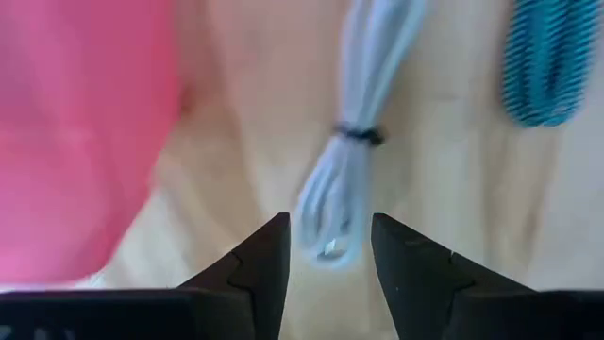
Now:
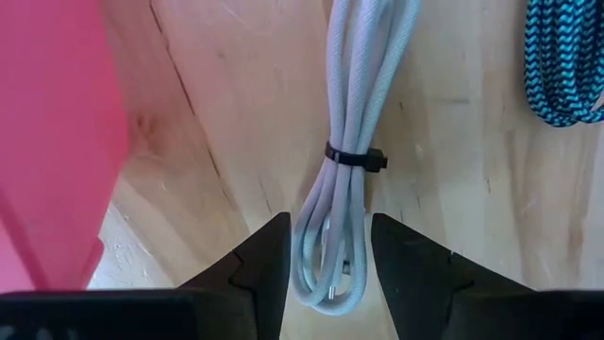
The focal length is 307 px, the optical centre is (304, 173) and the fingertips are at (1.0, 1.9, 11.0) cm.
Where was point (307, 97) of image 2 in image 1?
[321, 81]
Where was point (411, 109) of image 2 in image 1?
[408, 99]
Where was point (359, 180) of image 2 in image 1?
[363, 154]
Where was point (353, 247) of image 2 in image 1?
[353, 212]
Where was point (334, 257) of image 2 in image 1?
[333, 217]
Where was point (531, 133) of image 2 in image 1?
[505, 131]
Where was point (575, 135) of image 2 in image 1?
[540, 136]
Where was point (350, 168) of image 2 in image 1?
[357, 140]
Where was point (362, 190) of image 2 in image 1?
[365, 162]
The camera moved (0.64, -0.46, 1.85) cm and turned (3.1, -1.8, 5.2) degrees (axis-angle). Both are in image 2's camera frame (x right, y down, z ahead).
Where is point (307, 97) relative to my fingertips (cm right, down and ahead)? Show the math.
Same point in image 1: (321, 81)
Lens distortion: small
Without the rotation = (321, 81) rotated by (-3.1, 1.8, -5.2) degrees = (323, 97)
Shift in x = 323 - 307 = 16 px
Pixels from centre = 323 - 304 = 19 px
Depth = (focal length * move right - pixels from centre * move ahead) / shift = (307 * 0.64 - 19 * 1.85) / 16 = (196.48 - 35.15) / 16 = 161.33 / 16 = 10.1 cm
Right of the camera = (x - centre x) * depth / focal length = (307 - 304) * 10.1 / 307 = 0.1 cm
Down from the camera = (y - centre y) * depth / focal length = (97 - 173) * 10.1 / 307 = -2.5 cm
From the fingertips = (right, down, depth) - fingertips = (0.1, -2.5, 10.1) - (1.0, 1.9, 11.0) = (-0.9, -4.4, -0.9) cm
Would the fingertips close on that exact spot? no
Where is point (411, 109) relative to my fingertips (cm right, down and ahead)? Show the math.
Same point in image 1: (408, 99)
Lens distortion: small
Without the rotation = (408, 99) rotated by (-3.1, 1.8, -5.2) degrees = (411, 106)
Shift in y = 106 - 109 = -3 px, too small to triangulate
Estimated depth ≈ 9.7 cm
Right of the camera = (x - centre x) * depth / focal length = (411 - 304) * 9.7 / 307 = 3.4 cm
Down from the camera = (y - centre y) * depth / focal length = (109 - 173) * 9.7 / 307 = -2.0 cm
From the fingertips = (right, down, depth) - fingertips = (3.4, -2.0, 9.7) - (1.0, 1.9, 11.0) = (2.4, -3.9, -1.3) cm
Would the fingertips close on that exact spot? no
